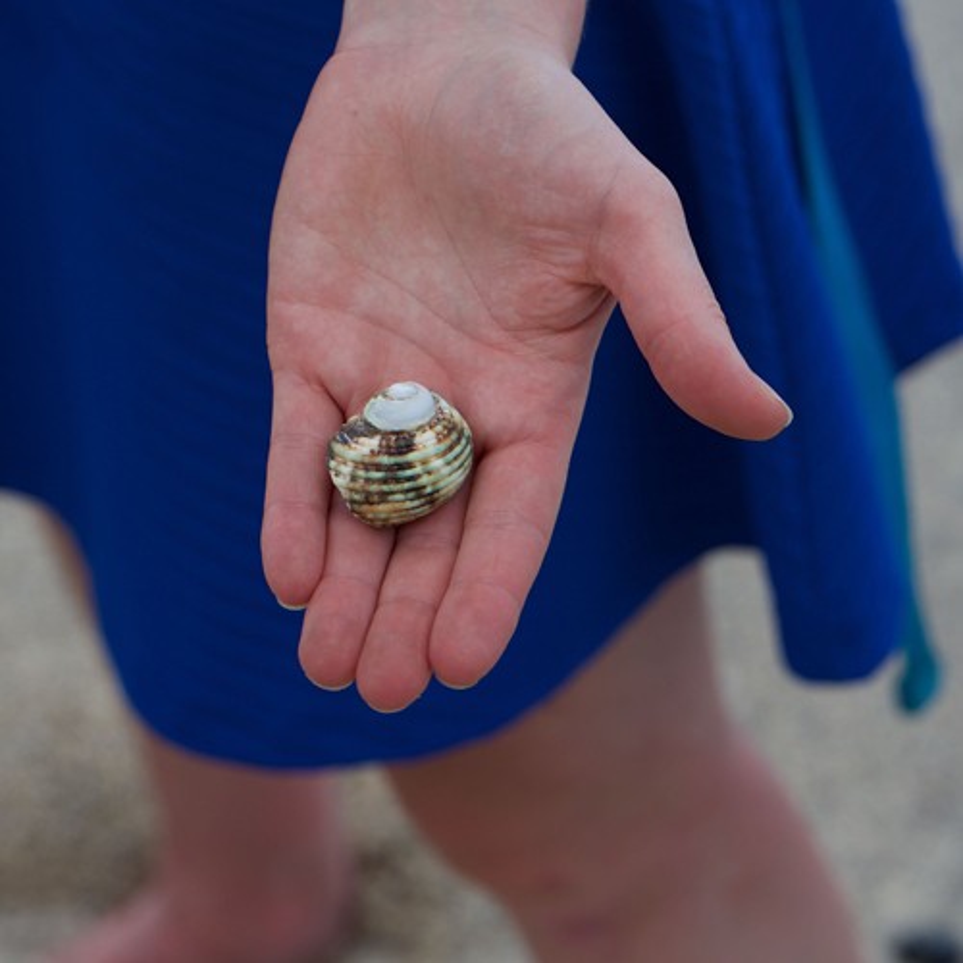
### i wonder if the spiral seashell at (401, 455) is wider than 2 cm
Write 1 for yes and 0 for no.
1

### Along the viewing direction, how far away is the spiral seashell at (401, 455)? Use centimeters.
The camera is 63.8 cm from the spiral seashell at (401, 455).

